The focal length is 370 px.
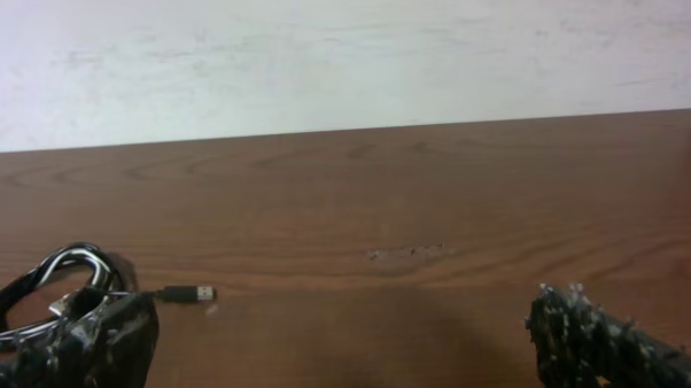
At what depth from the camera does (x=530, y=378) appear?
0.24m

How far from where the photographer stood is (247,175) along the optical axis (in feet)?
1.65

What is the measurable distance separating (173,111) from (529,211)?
534 mm

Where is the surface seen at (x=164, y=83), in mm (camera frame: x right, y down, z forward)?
(-281, -172, 570)

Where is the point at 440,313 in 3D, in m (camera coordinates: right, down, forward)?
(0.074, 0.094, 0.293)

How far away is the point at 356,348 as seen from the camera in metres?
0.27

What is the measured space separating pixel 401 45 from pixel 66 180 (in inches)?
20.66

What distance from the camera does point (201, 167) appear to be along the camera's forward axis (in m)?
0.53

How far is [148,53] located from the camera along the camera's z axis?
0.55 metres

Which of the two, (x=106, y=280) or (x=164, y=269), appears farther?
(x=164, y=269)

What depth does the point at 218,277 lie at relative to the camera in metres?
0.34

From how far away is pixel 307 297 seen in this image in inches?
12.41

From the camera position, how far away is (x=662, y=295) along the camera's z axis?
29.3cm

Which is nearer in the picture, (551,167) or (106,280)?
(106,280)

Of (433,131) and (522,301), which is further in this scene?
(433,131)

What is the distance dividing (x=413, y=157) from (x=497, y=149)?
116 mm

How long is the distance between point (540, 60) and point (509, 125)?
102mm

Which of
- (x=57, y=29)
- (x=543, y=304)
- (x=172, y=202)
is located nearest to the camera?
(x=543, y=304)

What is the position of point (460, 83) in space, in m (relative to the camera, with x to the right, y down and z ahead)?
(0.176, -0.169, 0.571)

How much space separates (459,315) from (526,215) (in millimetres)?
158

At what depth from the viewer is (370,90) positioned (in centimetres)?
57.5

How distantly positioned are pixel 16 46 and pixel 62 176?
8.21 inches

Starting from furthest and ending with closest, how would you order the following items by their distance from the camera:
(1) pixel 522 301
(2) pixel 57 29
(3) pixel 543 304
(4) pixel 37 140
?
(4) pixel 37 140 > (2) pixel 57 29 > (1) pixel 522 301 > (3) pixel 543 304
